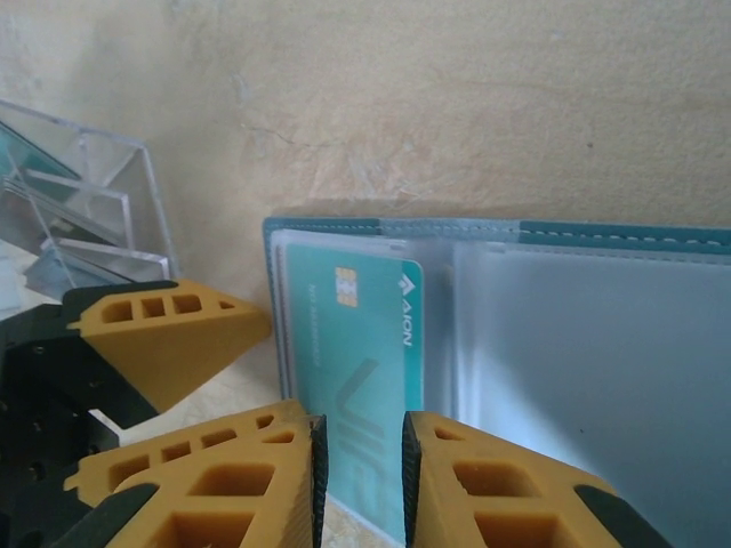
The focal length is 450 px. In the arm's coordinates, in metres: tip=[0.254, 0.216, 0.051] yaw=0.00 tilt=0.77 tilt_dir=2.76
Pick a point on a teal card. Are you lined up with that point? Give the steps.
Teal card: pixel (356, 305)
Going straight down, the gripper lands at: (442, 387)
Gap right in the image: about -0.027 m
Gap up in the image: about 0.017 m
Image right, in the arm's axes = (cos(yaw), sin(yaw)) = (cos(0.00), sin(0.00)) = (1.000, 0.000)
Image up, in the arm's axes = (-sin(yaw), cos(yaw)) = (0.000, 1.000)
Move = gap right * image right + gap up * image up = -0.027 * (1.000, 0.000) + 0.017 * (0.000, 1.000) = (-0.027, 0.017) m
New position = tip + move = (0.254, 0.216) + (-0.027, 0.017) = (0.227, 0.233) m
Distance to move = sqrt((-0.027)^2 + 0.017^2) = 0.032 m
Lined up (within 0.02 m)? 0.032 >= 0.02, so no
